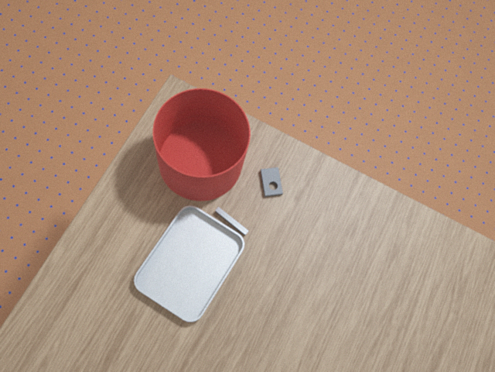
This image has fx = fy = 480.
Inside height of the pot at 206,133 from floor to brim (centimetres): 14
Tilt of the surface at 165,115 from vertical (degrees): 0
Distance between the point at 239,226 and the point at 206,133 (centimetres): 22
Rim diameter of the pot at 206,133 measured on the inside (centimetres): 18
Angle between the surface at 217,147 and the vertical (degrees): 90
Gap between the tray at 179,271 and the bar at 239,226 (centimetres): 1
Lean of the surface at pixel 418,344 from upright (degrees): 90
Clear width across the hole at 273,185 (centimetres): 2
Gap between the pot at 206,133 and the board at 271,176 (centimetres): 4
